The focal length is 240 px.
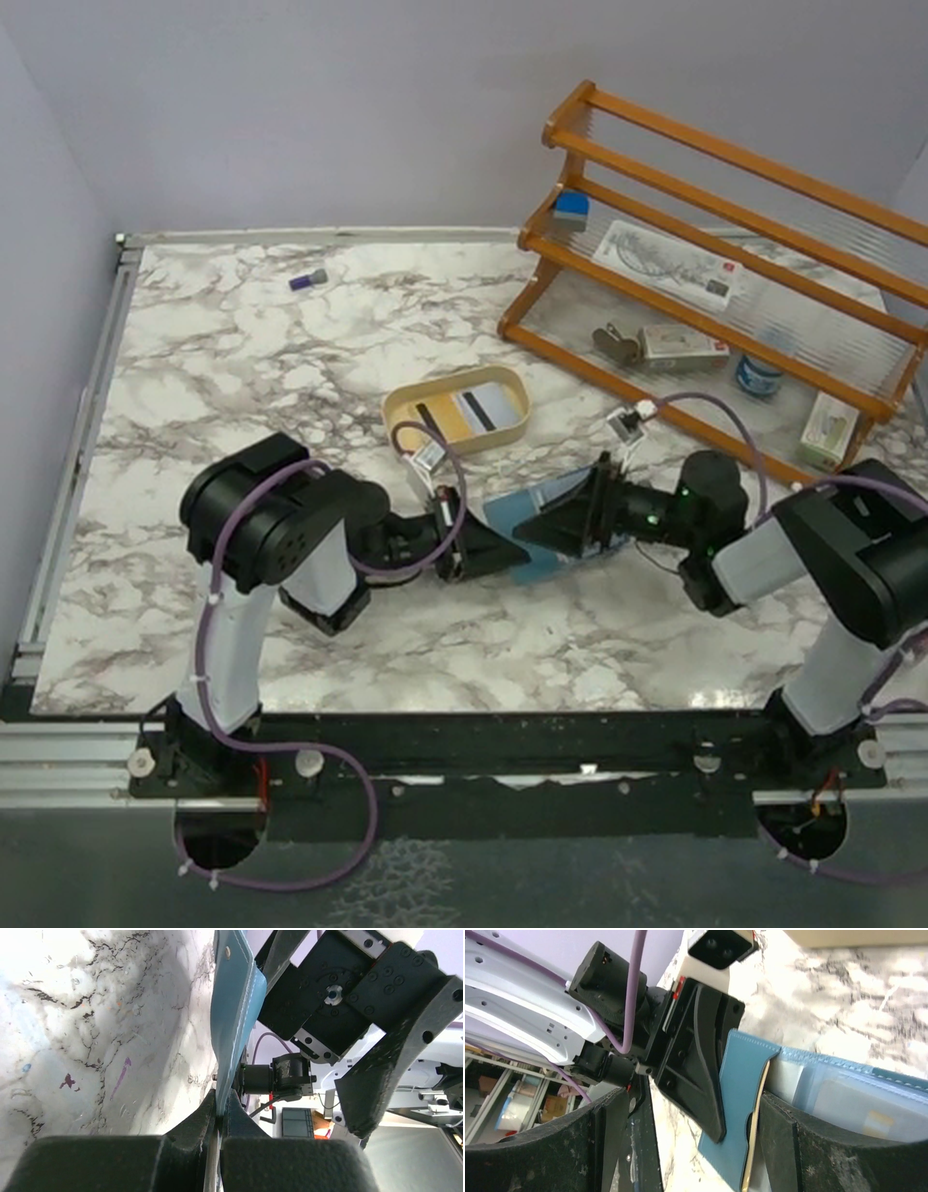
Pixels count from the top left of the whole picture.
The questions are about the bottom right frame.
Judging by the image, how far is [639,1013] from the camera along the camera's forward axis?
260mm

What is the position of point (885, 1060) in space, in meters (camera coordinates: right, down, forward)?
(0.122, -0.001, 0.152)

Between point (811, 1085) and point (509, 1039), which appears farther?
point (509, 1039)

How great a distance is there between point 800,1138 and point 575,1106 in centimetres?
289.3

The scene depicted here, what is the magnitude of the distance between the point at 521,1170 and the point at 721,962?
201 millimetres

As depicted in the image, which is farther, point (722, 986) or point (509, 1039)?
point (509, 1039)

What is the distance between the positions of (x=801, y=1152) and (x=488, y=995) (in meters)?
0.387

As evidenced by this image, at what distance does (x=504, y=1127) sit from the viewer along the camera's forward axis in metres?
2.153

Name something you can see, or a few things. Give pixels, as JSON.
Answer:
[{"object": "clear pockets", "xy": [858, 1105]}]

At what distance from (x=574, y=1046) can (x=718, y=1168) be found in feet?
1.145

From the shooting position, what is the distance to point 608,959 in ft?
0.740

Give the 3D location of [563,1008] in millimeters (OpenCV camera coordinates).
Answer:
(-157, -63, 275)

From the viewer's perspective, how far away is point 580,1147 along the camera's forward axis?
0.090 metres

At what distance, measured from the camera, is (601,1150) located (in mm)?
108

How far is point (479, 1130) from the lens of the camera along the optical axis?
2081mm

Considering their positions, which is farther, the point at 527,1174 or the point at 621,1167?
the point at 621,1167

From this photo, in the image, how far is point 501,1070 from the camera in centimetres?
239.5

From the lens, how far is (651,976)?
2.250 ft
